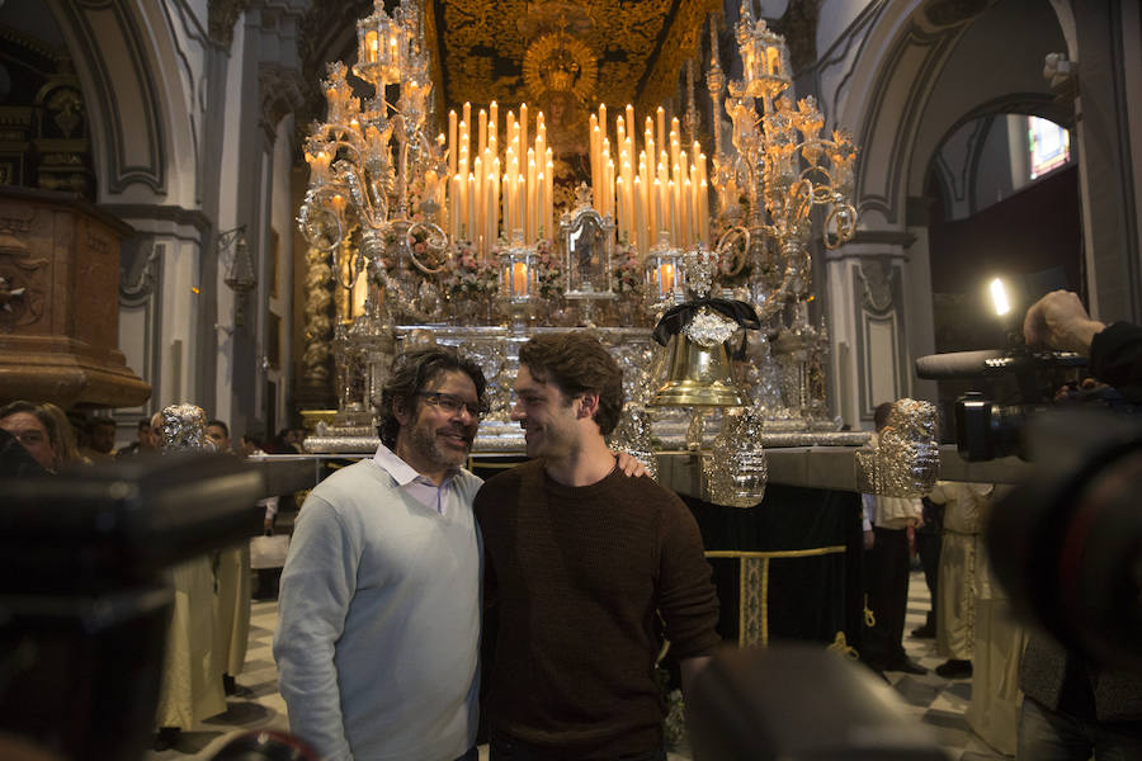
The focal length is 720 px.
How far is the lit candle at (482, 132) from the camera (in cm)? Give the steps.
Opposite edges: (483, 108), (483, 152)
Actual span ~ 31.1 cm
Apparent span = 152 - 108 = 44 px
Distance = focal length * actual span / apparent span = 720 * 31.1 / 44 = 508.9 cm
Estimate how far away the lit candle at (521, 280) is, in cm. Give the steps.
Opposite edges: (520, 261), (520, 298)
Actual span ~ 23.4 cm
Apparent span = 298 - 261 = 37 px
Distance = focal length * actual span / apparent span = 720 * 23.4 / 37 = 455.4 cm
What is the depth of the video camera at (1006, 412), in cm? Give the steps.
Opposite edges: (918, 377), (1085, 361)
Actual span ~ 28.4 cm
Apparent span = sqrt((1085 - 918)**2 + (377 - 361)**2) = 168 px
Distance = focal length * actual span / apparent span = 720 * 28.4 / 168 = 121.7 cm
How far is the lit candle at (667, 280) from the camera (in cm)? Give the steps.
Opposite edges: (662, 260), (662, 300)
Actual span ~ 25.7 cm
Apparent span = 300 - 260 = 40 px
Distance = focal length * actual span / apparent span = 720 * 25.7 / 40 = 462.6 cm
